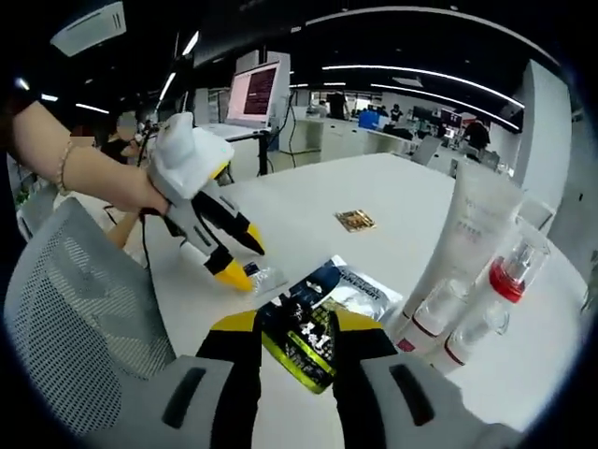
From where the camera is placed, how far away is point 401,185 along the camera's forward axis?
22.41 inches

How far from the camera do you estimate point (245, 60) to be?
323.1 cm

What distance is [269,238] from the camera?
0.326m

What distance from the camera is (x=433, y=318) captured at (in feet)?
0.322

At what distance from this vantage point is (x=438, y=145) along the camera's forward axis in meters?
1.472

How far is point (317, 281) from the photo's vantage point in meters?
0.246

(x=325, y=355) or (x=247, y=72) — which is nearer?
(x=325, y=355)

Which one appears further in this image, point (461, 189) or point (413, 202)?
point (413, 202)

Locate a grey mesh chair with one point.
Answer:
(65, 318)

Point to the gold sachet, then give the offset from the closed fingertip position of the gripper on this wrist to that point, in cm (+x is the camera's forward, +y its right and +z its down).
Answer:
(355, 221), offset (25.0, 10.5, -6.3)

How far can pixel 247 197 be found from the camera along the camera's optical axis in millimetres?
456

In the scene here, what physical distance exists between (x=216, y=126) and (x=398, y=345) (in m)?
0.888

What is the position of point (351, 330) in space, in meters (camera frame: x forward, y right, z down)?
(0.082, 0.027, 0.051)

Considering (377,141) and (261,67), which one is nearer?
(261,67)

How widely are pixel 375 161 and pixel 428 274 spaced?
79.3cm

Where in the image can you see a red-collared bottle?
(508, 276)

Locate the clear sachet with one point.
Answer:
(266, 276)

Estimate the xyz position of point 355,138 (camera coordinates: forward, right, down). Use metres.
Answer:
(2.448, 0.813, -1.184)

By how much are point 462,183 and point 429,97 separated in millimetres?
6064

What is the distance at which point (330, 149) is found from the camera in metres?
2.855

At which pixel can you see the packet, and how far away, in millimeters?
(308, 341), 176 millimeters

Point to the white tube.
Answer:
[472, 234]

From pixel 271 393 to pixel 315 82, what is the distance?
231.94 inches
